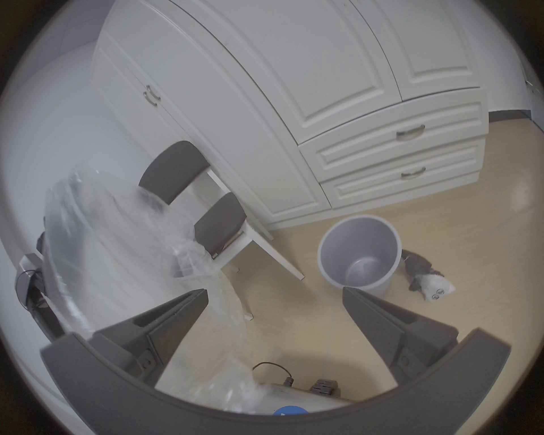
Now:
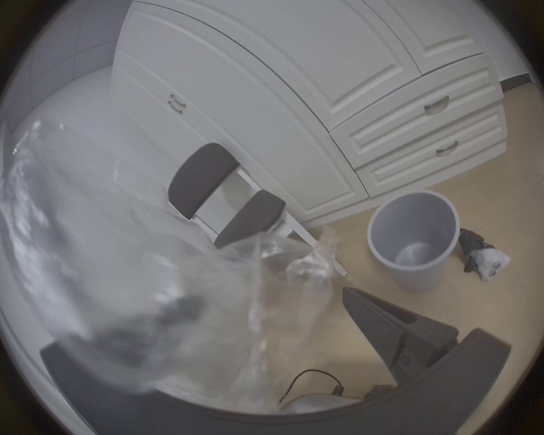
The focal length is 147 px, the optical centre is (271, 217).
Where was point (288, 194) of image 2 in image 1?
[256, 197]
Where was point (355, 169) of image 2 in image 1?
[320, 182]
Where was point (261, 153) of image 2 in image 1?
[232, 156]
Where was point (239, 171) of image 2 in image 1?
[209, 171]
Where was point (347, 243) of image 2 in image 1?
[307, 248]
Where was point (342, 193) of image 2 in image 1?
[306, 201]
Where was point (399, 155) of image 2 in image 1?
[363, 175]
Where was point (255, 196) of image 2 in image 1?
[224, 197]
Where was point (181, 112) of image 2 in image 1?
[156, 105]
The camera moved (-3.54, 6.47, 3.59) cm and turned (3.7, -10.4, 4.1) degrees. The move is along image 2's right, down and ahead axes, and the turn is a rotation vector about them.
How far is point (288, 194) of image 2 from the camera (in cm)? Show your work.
Same point in image 1: (256, 197)
Lens distortion: small
Without the rotation = (256, 197) rotated by (-3.7, 10.4, -4.1) degrees = (282, 207)
Disparity in y = 207 - 194 = 13 px
Pixels from centre = 207 - 217 = -10 px
Depth = (focal length · move down - pixels from centre · move ahead) / disparity = (147 · 6.47 - (-10) · 3.59) / 13 = (951.09 - (-35.9)) / 13 = 986.99 / 13 = 75.9 cm
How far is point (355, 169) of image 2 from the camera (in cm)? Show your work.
Same point in image 1: (320, 182)
Lens distortion: too large to triangulate
Depth ≈ 54.1 cm
